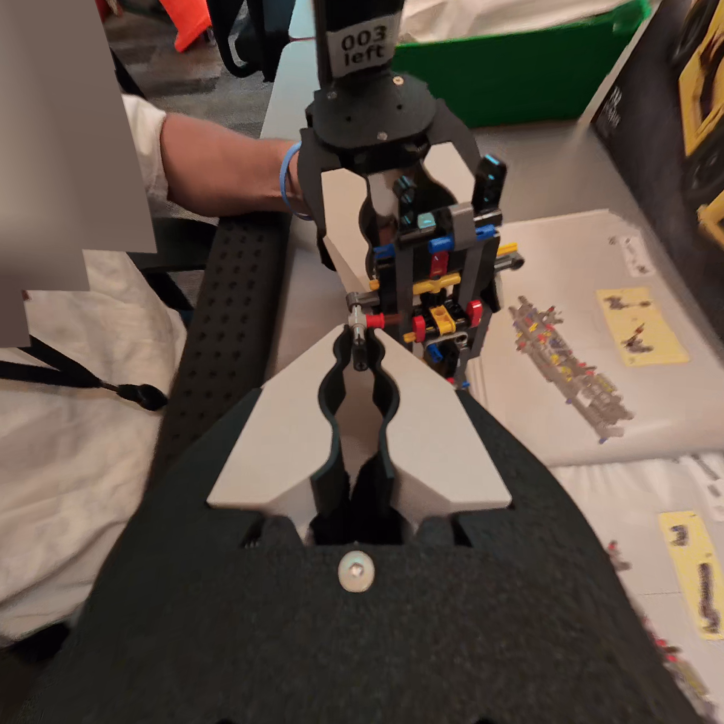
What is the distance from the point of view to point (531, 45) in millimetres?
317

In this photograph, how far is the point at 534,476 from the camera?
6.9 centimetres

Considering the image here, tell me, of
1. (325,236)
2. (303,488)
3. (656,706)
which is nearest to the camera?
(656,706)

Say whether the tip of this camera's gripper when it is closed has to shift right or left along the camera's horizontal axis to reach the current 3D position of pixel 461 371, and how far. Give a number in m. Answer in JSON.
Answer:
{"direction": "right", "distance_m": 0.067}

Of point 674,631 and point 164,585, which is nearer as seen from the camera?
point 164,585

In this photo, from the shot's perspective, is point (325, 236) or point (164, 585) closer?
point (164, 585)

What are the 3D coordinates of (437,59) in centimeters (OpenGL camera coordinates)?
(8.3, 33.2, -33.4)

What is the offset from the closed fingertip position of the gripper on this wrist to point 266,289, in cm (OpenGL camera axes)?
(-10.8, 6.8, -19.4)

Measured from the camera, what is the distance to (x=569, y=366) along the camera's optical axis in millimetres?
287

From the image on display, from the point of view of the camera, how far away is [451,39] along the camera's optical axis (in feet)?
1.039

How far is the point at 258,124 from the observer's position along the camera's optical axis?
1517 mm

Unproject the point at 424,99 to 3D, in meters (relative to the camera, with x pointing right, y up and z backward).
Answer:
(0.036, 0.153, -0.177)

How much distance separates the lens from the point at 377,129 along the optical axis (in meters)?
0.173

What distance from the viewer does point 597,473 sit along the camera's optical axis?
26.0 centimetres

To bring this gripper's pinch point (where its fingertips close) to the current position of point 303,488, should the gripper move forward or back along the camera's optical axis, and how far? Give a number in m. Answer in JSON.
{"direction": "back", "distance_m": 0.085}

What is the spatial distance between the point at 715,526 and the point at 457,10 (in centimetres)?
52.5

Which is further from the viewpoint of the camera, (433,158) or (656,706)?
(433,158)

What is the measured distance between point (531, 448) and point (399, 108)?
10.62 inches

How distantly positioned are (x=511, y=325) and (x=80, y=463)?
432mm

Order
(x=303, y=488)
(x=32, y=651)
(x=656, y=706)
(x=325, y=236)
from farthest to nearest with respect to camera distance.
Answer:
1. (x=32, y=651)
2. (x=325, y=236)
3. (x=303, y=488)
4. (x=656, y=706)

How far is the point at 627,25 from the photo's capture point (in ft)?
1.024

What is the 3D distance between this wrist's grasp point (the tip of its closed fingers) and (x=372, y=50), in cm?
15.8

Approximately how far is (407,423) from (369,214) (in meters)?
0.139

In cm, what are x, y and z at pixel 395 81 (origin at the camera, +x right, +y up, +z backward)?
(2.0, 16.8, -18.2)

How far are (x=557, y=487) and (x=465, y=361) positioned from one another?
0.434ft

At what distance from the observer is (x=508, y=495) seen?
0.065 metres

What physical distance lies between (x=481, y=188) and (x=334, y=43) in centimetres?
12.7
